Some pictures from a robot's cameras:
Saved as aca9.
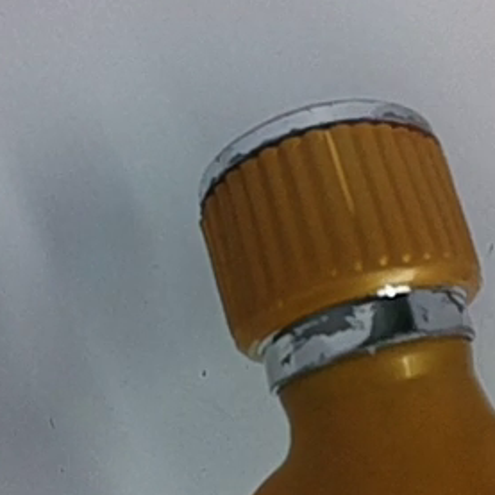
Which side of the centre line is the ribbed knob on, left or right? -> right
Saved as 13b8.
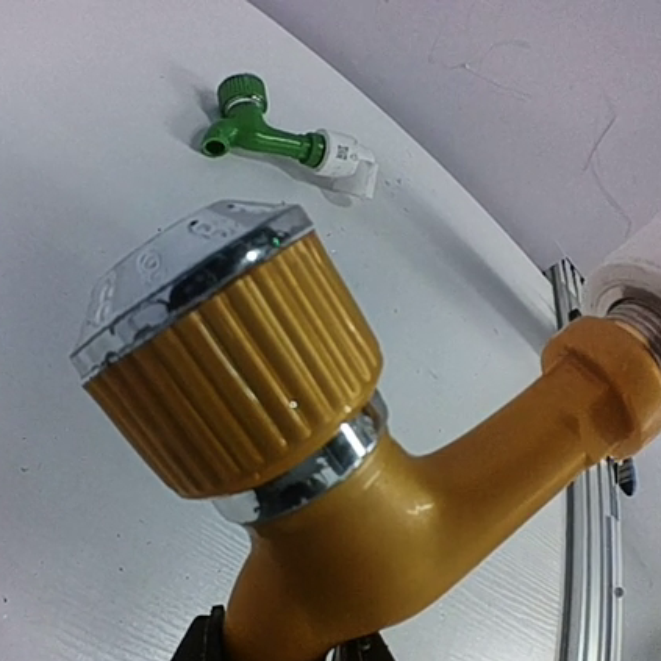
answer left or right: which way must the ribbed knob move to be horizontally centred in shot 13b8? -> right
